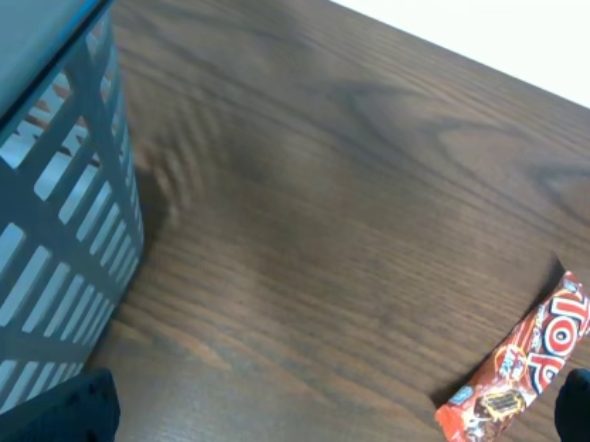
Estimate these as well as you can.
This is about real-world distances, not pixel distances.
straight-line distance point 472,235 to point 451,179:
54 millimetres
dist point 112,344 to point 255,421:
110 millimetres
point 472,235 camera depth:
385 millimetres
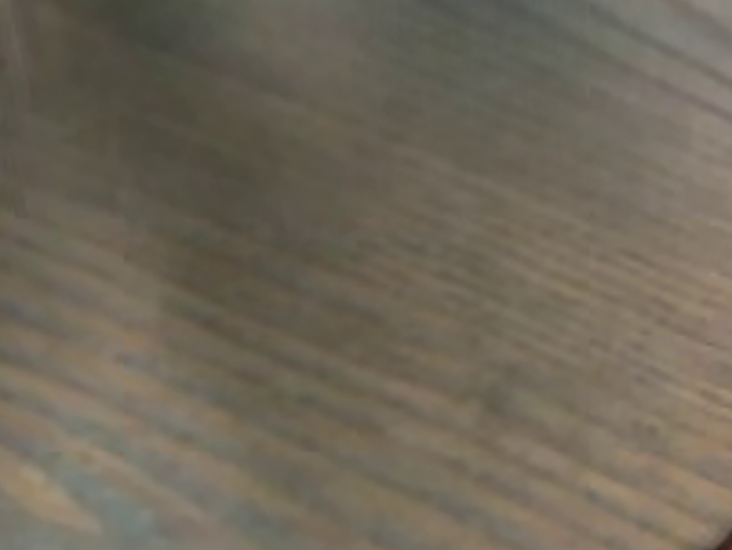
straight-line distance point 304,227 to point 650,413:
122 millimetres
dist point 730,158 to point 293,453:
179 millimetres
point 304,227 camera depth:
362 millimetres
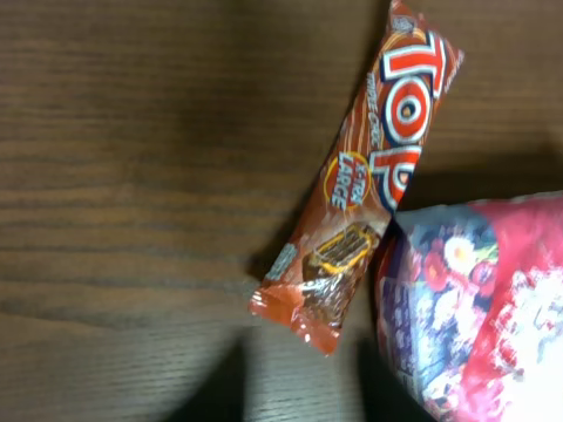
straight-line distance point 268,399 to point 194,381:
38 millimetres
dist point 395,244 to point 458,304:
36 millimetres
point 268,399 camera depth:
194 millimetres
